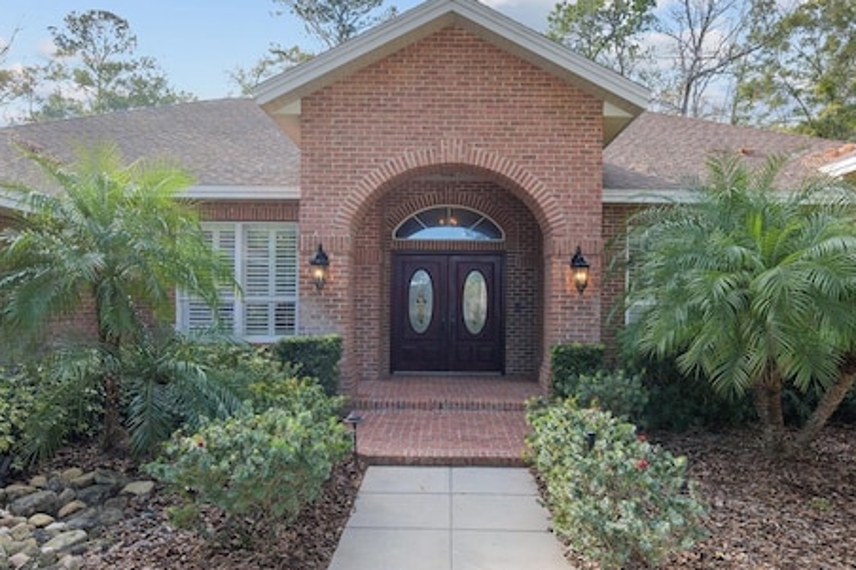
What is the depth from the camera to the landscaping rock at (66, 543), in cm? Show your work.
Opposite edges: (40, 547), (88, 537)
Real size parallel to the image plane ≈ 34.7 cm
Size in pixels = √((88 − 40)² + (547 − 537)²) = 49 px
Focal length ≈ 590 px
Distance = focal length × real size / size in pixels = 590 × 34.7 / 49 = 417.8 cm
